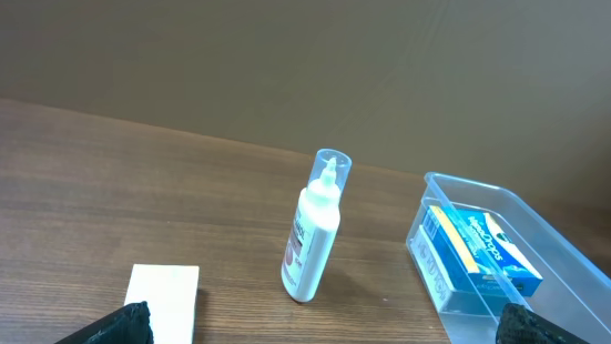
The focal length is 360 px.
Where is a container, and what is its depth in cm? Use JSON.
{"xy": [578, 299], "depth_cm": 34.8}
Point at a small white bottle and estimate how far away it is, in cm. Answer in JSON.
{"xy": [317, 219], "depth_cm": 28.8}
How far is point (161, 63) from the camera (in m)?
0.512
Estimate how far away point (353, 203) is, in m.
0.521
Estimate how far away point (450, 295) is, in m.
0.346
